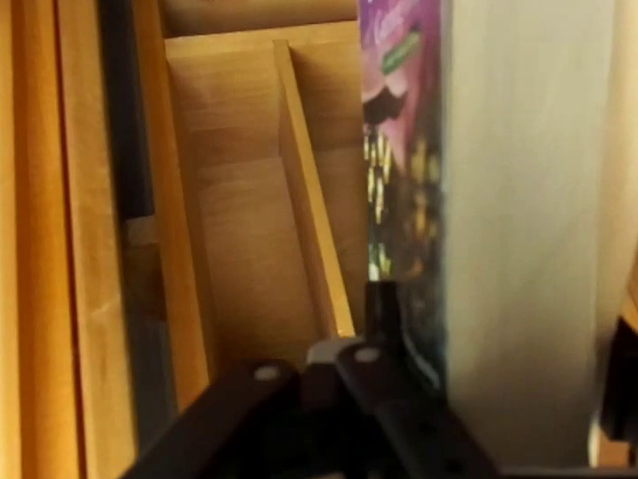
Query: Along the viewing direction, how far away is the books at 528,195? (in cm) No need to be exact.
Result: 11 cm
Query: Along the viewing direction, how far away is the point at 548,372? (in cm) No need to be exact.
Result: 12 cm
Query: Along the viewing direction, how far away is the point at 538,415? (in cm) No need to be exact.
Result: 12 cm
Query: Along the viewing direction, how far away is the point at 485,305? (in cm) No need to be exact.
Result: 11 cm
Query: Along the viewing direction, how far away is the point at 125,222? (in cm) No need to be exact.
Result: 41 cm
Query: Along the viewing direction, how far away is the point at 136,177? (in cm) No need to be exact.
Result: 44 cm
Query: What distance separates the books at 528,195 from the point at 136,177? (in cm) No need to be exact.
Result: 36 cm
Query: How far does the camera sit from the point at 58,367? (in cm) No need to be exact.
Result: 32 cm
